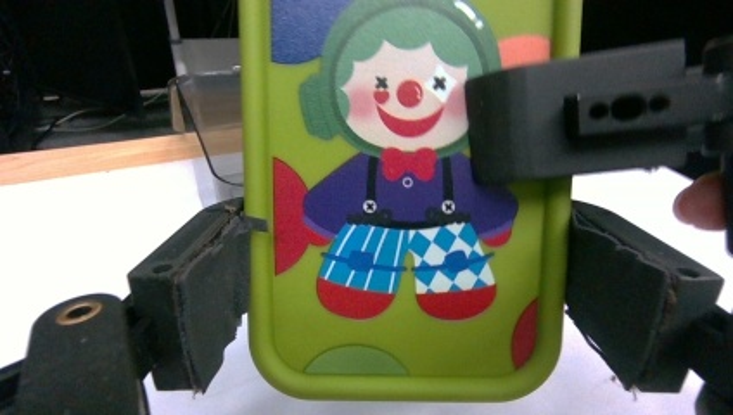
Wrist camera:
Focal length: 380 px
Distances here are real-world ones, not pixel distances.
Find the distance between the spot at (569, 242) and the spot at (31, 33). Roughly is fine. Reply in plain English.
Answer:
The segment joining the spot at (569, 242) and the spot at (31, 33) has a length of 1.92 m.
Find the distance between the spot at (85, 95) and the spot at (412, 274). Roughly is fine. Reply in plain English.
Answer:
The segment joining the spot at (85, 95) and the spot at (412, 274) has a length of 1.86 m.
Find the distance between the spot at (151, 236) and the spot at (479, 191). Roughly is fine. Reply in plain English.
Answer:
The segment joining the spot at (151, 236) and the spot at (479, 191) has a length of 0.27 m.
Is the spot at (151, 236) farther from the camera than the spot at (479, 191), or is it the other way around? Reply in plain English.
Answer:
Given the spot at (151, 236) and the spot at (479, 191), the farther one from the lens is the spot at (151, 236).
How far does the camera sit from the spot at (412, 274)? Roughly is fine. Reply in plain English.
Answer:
The camera depth at the spot at (412, 274) is 0.09 m.
